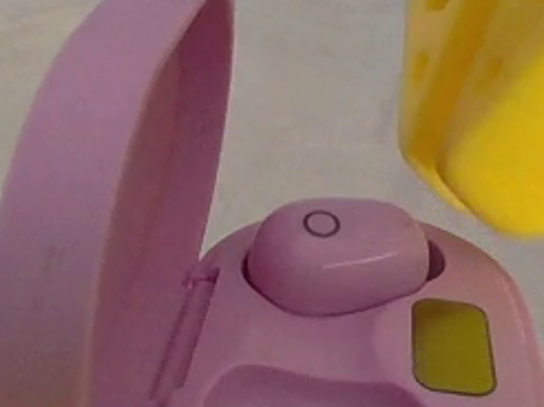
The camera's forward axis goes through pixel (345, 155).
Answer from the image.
> Using the camera axes x right, y down, z forward, what are the x, y, z coordinates of the pink earbud in inches?
(-0.1, 0.4, 3.7)
> Along the camera axes (x right, y down, z forward), how far is the lid from the camera in each direction? Give signed values in inches.
(-0.6, 0.1, 2.3)
